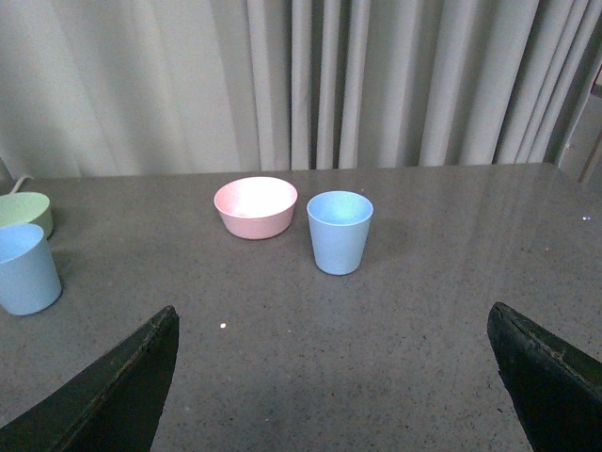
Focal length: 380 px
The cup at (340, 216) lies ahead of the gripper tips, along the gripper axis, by 341mm.
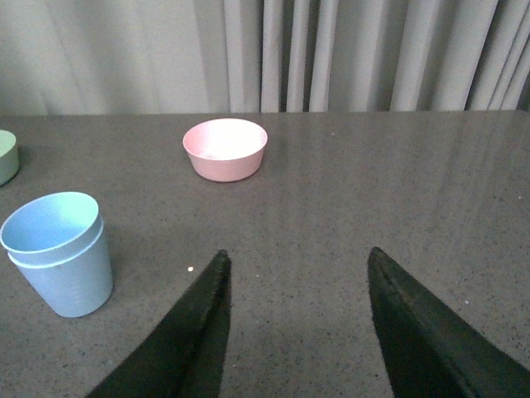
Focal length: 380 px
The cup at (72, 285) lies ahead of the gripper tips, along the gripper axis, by 148mm.
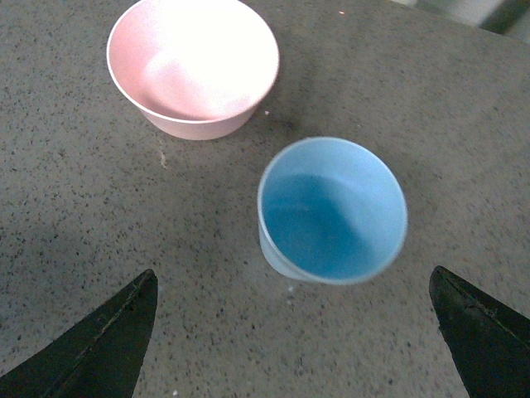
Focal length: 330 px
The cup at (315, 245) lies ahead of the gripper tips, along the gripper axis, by 109mm.
